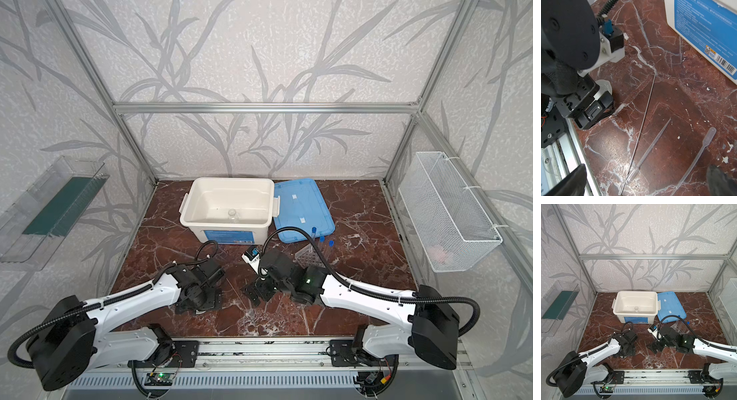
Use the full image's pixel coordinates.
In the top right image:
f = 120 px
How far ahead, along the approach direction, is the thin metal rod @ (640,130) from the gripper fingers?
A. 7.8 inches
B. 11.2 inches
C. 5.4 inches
C.
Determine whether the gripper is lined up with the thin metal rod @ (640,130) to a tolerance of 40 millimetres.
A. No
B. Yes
A.
